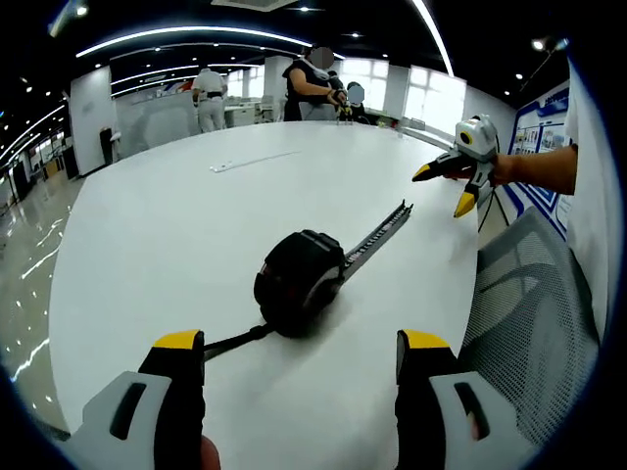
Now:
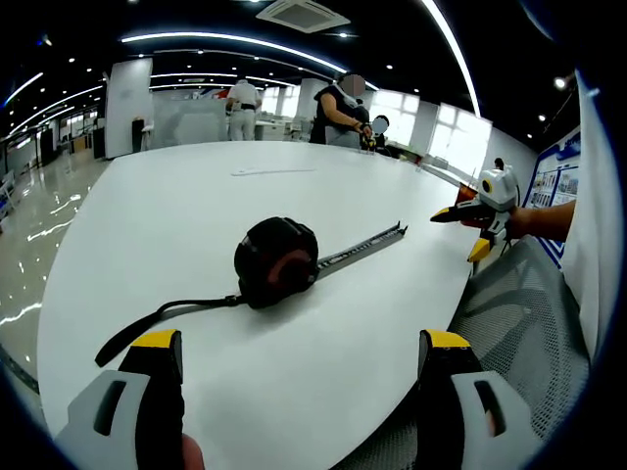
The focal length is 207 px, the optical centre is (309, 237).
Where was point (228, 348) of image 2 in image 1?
[270, 386]
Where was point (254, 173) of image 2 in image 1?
[236, 165]
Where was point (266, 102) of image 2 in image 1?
[232, 86]
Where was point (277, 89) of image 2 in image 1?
[241, 72]
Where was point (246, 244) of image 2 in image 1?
[266, 273]
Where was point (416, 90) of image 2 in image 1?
[385, 55]
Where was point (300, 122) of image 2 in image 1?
[269, 101]
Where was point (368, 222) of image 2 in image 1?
[371, 203]
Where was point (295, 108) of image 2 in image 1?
[262, 87]
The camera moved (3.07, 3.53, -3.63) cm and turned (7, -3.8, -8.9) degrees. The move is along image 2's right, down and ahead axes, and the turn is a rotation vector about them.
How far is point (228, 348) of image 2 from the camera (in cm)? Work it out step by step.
Same point in image 1: (270, 386)
Lens distortion: too large to triangulate
Depth: about 16.6 cm
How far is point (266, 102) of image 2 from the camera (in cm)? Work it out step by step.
Same point in image 1: (232, 86)
Lens distortion: too large to triangulate
Depth: about 603.4 cm
